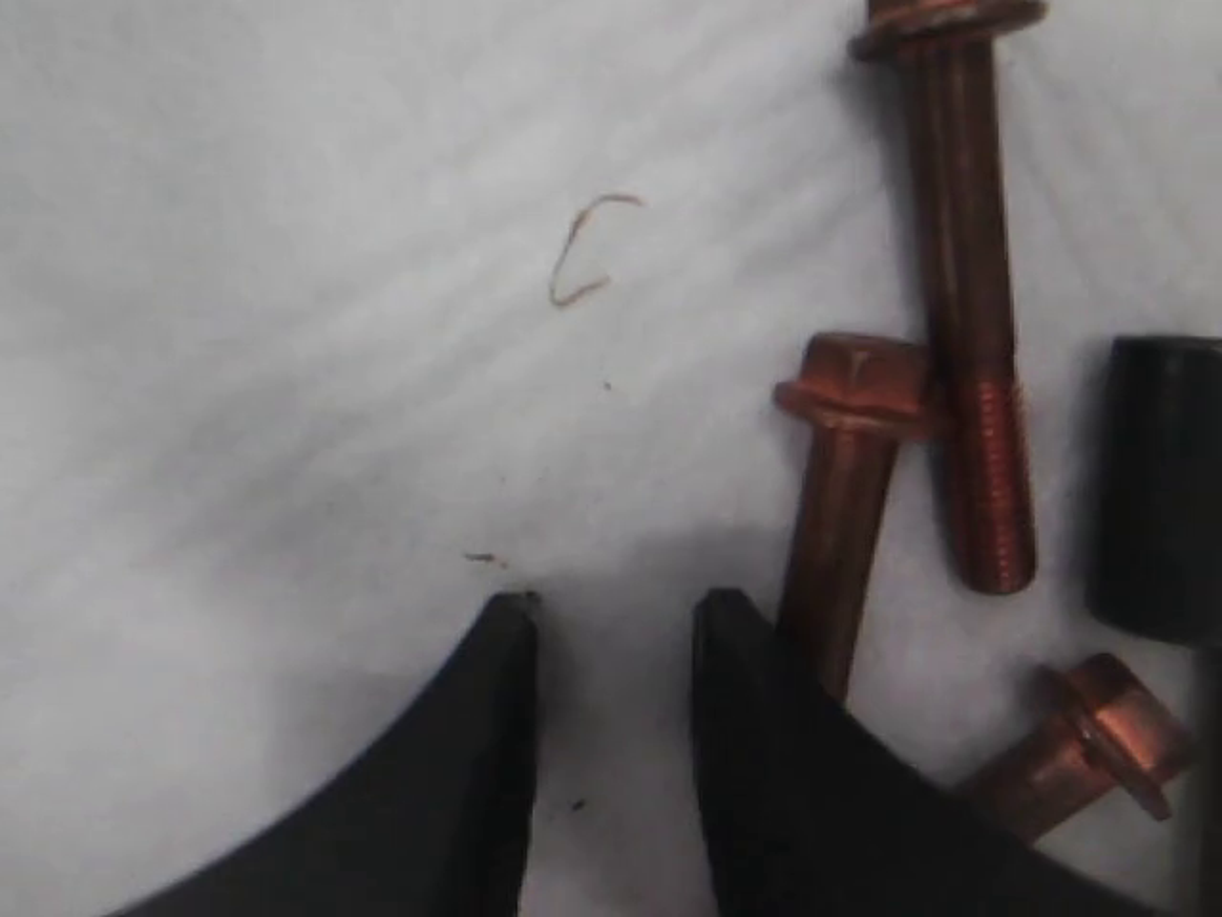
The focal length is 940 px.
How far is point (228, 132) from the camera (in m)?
0.11
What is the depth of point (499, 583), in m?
0.12
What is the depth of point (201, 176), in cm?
11.2
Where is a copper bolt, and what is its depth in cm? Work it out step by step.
Position in the image: (1110, 736)
Opposite edges: (1040, 835), (1146, 688)
Size in pixels = sqrt((1146 - 1040)^2 + (835 - 688)^2) = 181 px
Real size: about 2.1 cm
Distance = focal length * real size / size in pixels = 940 * 2.1 / 181 = 10.9 cm
